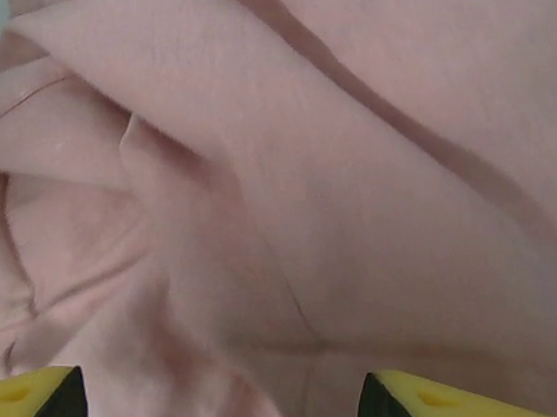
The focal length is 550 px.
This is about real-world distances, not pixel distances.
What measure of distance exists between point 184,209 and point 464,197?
0.057m

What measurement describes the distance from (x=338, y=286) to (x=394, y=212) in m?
0.018

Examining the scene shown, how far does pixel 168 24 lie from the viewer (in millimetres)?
123

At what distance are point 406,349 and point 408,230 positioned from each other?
24 millimetres

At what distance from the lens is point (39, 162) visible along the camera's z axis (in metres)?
0.137

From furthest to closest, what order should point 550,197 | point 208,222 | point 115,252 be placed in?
point 115,252 > point 208,222 > point 550,197

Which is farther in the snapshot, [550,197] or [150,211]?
[150,211]

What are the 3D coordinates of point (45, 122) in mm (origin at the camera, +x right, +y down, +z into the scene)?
(-62, -23, 138)

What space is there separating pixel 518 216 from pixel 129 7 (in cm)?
9.7

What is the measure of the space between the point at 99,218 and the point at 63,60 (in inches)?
1.70

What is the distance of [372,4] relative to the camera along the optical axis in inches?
4.43

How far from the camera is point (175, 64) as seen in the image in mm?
120

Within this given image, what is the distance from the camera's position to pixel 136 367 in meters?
0.124

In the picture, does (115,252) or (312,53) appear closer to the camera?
(312,53)

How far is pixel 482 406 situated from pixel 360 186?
44mm

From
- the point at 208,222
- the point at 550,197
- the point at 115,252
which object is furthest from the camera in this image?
the point at 115,252

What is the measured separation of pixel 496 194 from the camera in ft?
0.342

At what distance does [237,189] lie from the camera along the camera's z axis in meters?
0.118

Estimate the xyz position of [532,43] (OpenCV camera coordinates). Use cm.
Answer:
(4.5, -3.0, 10.2)

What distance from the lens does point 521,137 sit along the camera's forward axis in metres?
0.103

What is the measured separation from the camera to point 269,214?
0.373 feet

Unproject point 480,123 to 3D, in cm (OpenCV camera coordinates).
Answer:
(3.7, -1.6, 10.5)

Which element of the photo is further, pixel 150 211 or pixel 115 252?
pixel 115 252
